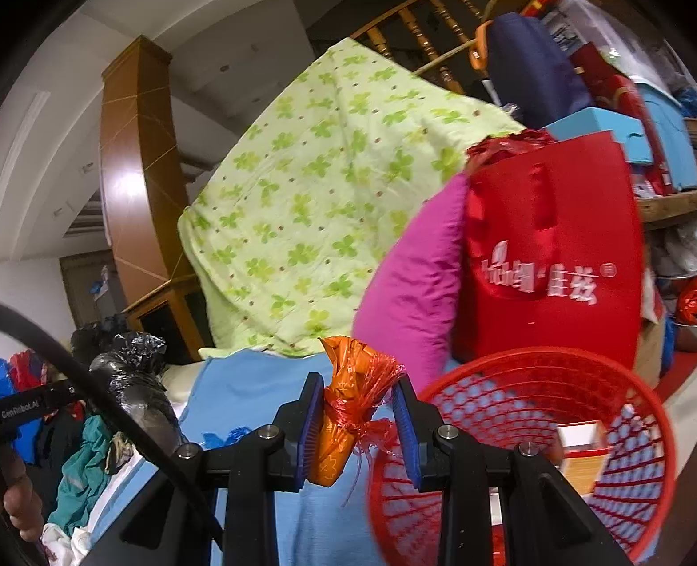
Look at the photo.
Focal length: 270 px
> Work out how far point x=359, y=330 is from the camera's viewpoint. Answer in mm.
About 532 mm.
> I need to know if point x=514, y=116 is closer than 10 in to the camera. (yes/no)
No.
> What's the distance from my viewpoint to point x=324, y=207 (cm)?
About 111.7 cm.
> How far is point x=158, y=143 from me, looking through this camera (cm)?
About 112.0 cm.
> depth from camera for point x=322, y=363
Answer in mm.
About 751 mm.
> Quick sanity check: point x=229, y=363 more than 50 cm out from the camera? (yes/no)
Yes.
